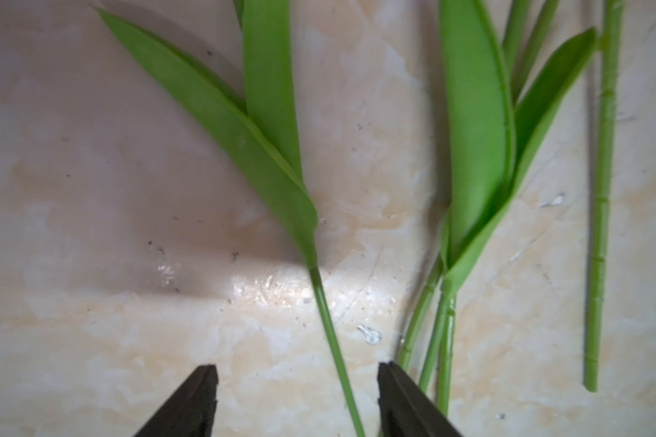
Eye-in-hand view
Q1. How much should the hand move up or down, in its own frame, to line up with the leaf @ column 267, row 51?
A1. Go 9.9 cm up.

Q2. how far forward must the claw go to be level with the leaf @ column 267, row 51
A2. 4.3 cm ahead.

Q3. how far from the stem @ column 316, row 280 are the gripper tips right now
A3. Roughly 4.3 cm.

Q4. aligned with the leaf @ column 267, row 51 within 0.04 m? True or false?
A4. false

